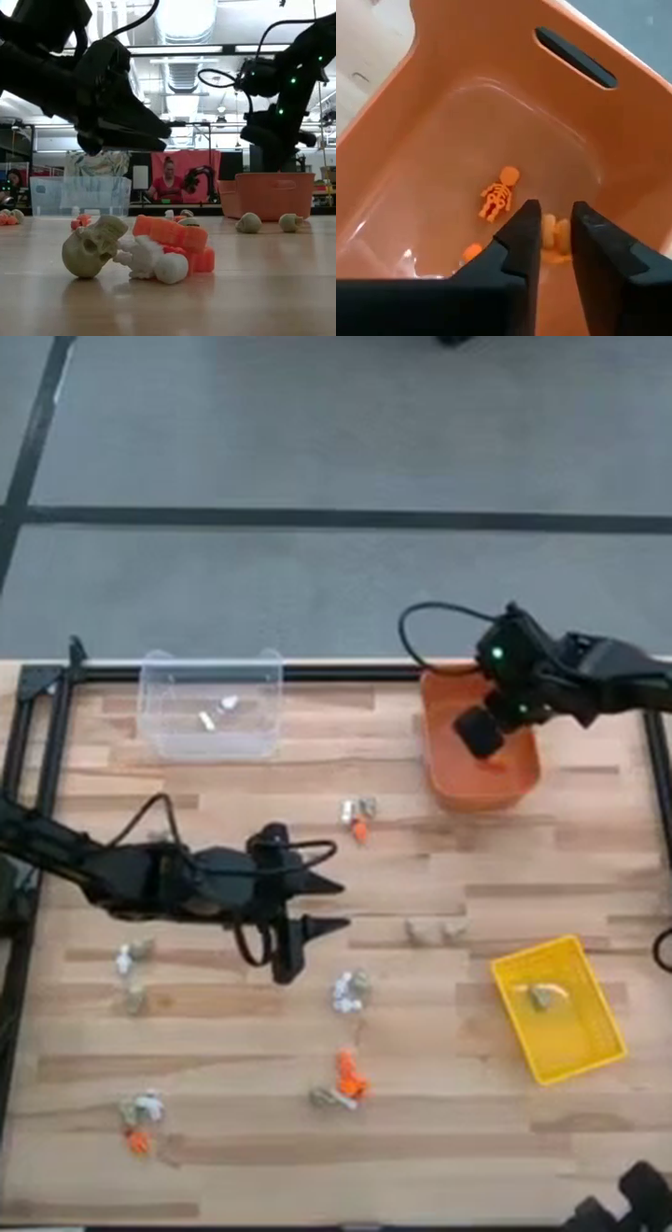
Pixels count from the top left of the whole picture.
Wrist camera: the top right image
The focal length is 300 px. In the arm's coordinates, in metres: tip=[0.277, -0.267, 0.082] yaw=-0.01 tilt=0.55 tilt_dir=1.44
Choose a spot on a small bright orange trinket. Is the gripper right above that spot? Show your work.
Small bright orange trinket: at (555, 236)
Going straight down, the gripper lands at: (538, 219)
Gap right in the picture ≈ -0.002 m
Gap up in the picture ≈ -0.007 m
Picture right, in the arm's axes = (cos(yaw), sin(yaw)) = (cos(-0.01), sin(-0.01)) = (1.000, -0.010)
Picture up, in the arm's axes = (-sin(yaw), cos(yaw)) = (0.010, 1.000)
Move = gap right × picture right + gap up × picture up = -0.002 × (1.000, -0.010) + (-0.007) × (0.010, 1.000) = (-0.002, -0.007) m
Target = tip + move = (0.277, -0.267) + (-0.002, -0.007) = (0.275, -0.274) m
Distance to move = √((-0.002)² + (-0.007)²) = 0.007 m
Lined up (within 0.02 m)? 0.007 < 0.02, so yes
